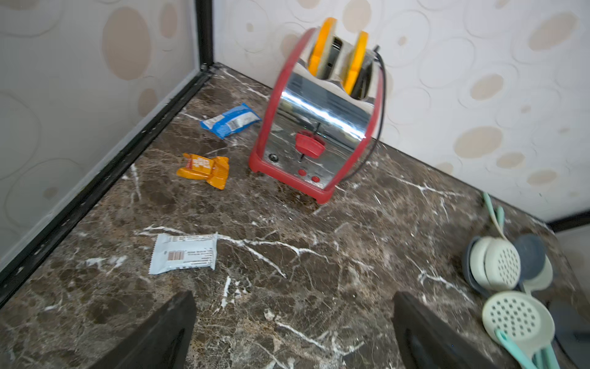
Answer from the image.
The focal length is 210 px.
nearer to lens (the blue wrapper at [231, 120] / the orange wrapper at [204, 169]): orange wrapper
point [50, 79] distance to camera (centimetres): 25.8
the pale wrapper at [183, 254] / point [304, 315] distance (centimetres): 20.1
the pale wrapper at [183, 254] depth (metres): 0.298
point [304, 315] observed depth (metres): 0.318
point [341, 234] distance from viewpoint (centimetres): 40.9
